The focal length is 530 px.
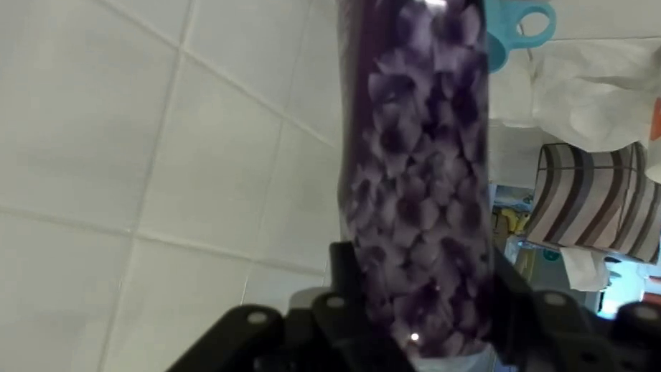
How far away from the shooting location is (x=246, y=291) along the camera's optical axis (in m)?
0.39

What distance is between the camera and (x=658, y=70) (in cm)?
40.9

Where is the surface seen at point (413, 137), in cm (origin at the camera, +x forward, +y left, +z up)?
(14.3, -2.2, 1.3)

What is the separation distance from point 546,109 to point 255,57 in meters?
0.27

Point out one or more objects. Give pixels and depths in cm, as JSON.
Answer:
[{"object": "cap", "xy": [446, 366], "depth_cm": 14.1}, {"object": "wall", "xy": [21, 271], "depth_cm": 24.2}]

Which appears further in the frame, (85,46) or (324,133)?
(324,133)

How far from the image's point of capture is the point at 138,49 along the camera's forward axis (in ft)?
0.94

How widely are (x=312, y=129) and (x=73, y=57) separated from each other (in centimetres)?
21.5

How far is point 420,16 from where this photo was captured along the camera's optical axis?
141 mm

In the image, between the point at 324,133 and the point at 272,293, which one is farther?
the point at 324,133

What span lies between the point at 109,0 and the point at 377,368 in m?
0.25

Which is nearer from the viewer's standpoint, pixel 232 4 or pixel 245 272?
pixel 232 4

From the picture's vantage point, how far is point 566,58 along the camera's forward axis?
0.43 m

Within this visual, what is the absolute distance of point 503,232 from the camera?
6.728 feet

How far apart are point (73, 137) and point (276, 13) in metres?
0.18

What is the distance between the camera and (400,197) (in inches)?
5.63

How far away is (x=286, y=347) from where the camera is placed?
0.378 feet

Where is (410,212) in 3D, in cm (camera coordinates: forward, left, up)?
(14.3, -2.2, -0.7)
